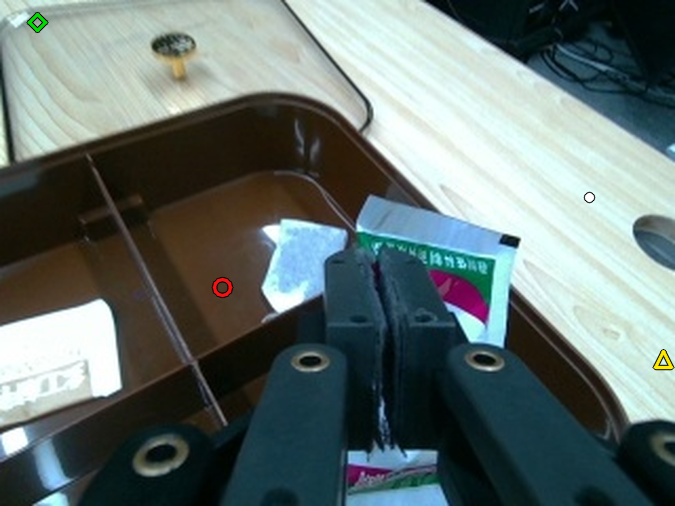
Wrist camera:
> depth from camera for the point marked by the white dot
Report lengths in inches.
12.9 inches.
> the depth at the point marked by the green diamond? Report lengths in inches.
15.5 inches.
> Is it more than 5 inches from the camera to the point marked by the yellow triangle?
Yes.
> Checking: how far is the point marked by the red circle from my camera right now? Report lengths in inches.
9.8 inches.
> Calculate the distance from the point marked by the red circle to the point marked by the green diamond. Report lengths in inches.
13.0 inches.
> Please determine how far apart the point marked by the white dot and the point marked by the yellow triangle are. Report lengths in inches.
4.8 inches.
